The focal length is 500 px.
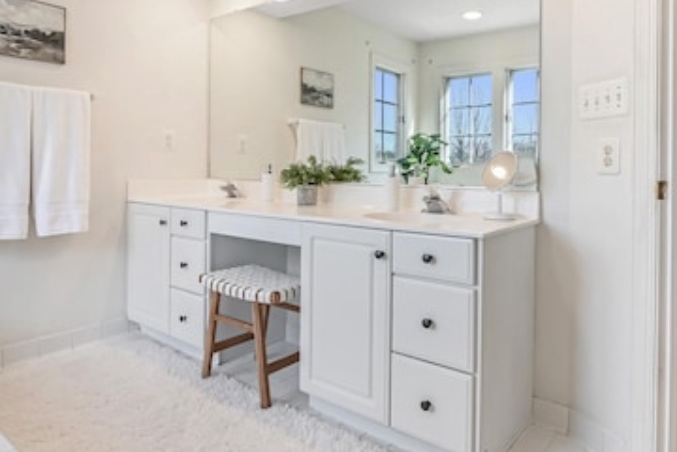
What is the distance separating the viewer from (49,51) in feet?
7.91

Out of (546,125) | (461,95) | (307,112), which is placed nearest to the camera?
(546,125)

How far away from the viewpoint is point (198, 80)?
3.04 metres

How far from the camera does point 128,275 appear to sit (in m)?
2.86

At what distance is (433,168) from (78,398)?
1.77 metres

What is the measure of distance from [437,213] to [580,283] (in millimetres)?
591

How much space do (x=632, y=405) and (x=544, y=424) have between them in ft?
1.25

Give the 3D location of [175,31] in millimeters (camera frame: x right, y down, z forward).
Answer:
(-969, -1168, 2896)

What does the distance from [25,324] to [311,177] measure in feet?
5.06

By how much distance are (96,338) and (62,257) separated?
477 millimetres

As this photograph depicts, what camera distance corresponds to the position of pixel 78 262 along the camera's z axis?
2.68 meters

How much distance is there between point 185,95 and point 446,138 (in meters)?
1.65

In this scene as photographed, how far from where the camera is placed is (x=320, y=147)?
8.82 feet

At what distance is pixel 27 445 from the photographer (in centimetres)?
182

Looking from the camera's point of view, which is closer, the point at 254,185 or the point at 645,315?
the point at 645,315

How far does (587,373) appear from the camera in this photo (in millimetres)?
1825

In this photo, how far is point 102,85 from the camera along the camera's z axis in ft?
8.62

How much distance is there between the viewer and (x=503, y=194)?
1970 millimetres

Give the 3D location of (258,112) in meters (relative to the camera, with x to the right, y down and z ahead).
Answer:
(-0.47, -0.68, 2.93)

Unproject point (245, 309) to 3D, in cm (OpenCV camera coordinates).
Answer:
(-46, 40, 259)

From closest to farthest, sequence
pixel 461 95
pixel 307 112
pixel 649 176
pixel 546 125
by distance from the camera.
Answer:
pixel 649 176 → pixel 546 125 → pixel 461 95 → pixel 307 112

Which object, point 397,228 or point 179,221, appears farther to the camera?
point 179,221

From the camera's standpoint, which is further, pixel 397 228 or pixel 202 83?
pixel 202 83
